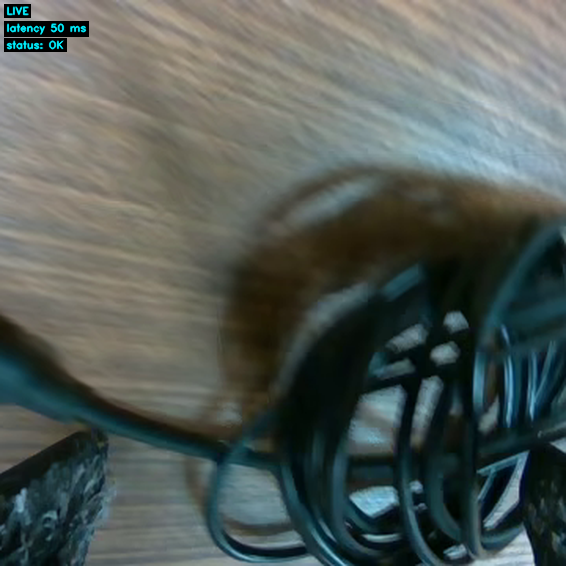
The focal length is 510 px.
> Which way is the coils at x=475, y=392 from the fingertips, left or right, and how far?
right: 3.1 centimeters
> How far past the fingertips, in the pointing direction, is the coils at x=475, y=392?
0.8 centimeters
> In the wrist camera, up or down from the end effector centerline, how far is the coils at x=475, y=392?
up: 1.1 centimeters
